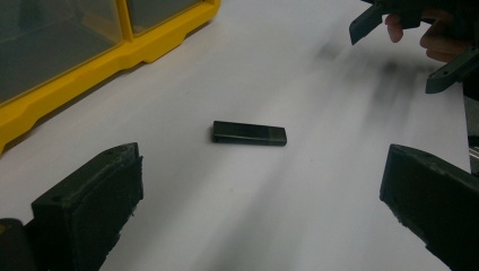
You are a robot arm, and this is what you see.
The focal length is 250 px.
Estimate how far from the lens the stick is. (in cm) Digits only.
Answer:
20.3
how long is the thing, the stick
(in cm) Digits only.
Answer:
6.3
